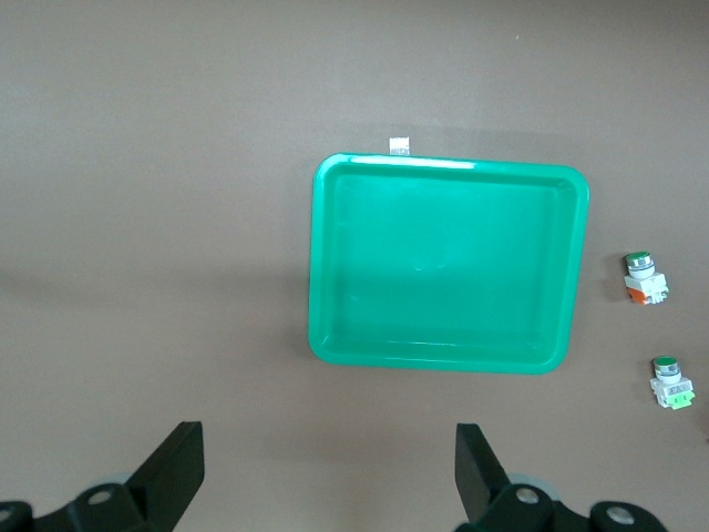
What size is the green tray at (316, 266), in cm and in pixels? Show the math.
Actual span ≈ 33.4 cm
Opposite edges: (311, 256), (578, 272)
Span in the image = √((578 - 311)² + (272 - 256)²) = 267 px
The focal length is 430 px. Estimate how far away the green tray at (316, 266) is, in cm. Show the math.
Depth = focal length × actual span / span in the image = 430 × 33.4 / 267 = 53.8 cm
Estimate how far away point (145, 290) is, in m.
0.575
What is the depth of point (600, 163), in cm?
53.2
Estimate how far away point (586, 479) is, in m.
0.630
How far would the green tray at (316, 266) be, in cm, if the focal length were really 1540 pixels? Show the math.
Depth = focal length × actual span / span in the image = 1540 × 33.4 / 267 = 192.6 cm
